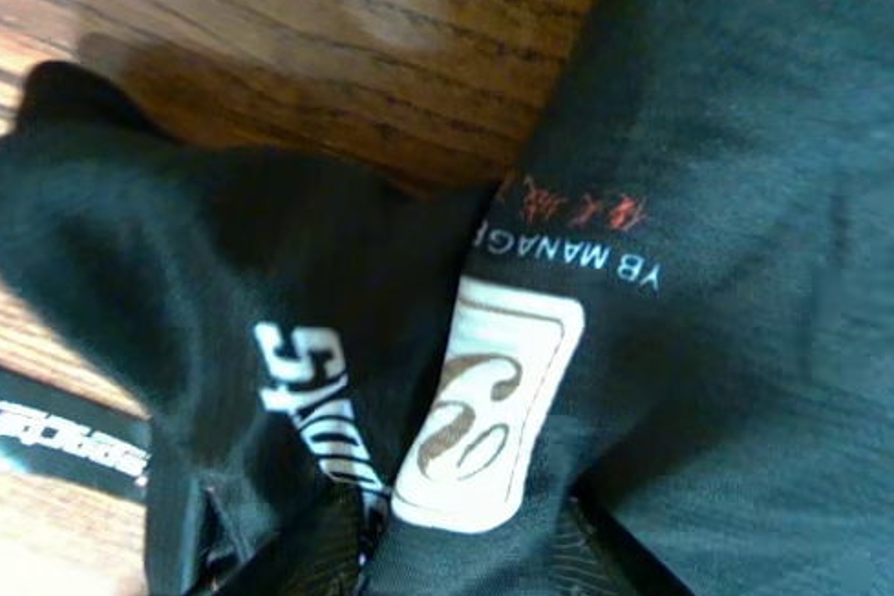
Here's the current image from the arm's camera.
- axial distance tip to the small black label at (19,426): 1.1 inches.
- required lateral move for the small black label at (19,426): Left.
